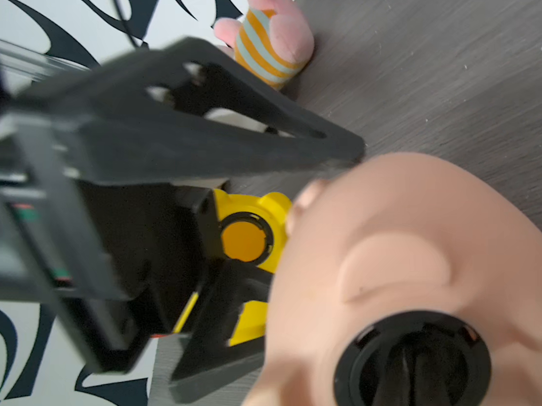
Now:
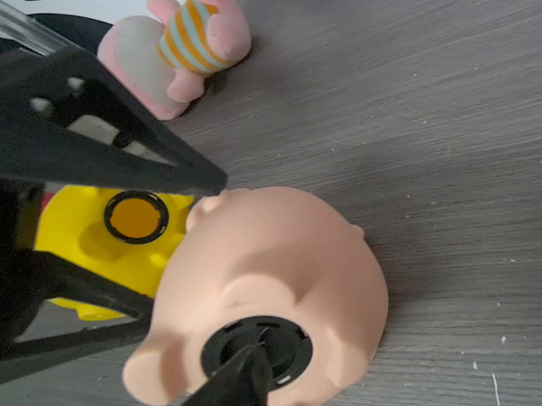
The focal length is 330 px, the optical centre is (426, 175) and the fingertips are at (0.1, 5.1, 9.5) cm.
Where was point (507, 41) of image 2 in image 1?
out of view
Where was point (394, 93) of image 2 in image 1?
[490, 28]
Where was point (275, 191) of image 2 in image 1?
[381, 159]
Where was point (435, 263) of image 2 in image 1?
out of view
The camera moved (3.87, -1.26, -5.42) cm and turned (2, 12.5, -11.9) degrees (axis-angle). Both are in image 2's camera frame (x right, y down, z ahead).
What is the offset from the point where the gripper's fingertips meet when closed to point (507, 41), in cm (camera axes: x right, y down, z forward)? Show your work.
Match in image 1: out of view, so can't triangulate
Depth: about 25.8 cm
Right of the camera: about 6.4 cm
Down from the camera: about -9.8 cm
From the fingertips = (right, down, depth) - fingertips = (6.4, -9.8, 25.8) - (0.1, 5.1, 9.5) = (6.3, -14.9, 16.3) cm
Between the fingers? no
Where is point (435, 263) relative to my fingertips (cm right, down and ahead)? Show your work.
Match in image 1: out of view, so can't triangulate
Depth: about 22.0 cm
Right of the camera: about 0.6 cm
Down from the camera: about 5.5 cm
From the fingertips = (right, down, depth) - fingertips = (0.6, 5.5, 22.0) - (0.1, 5.1, 9.5) = (0.5, 0.4, 12.5) cm
Between the fingers? no
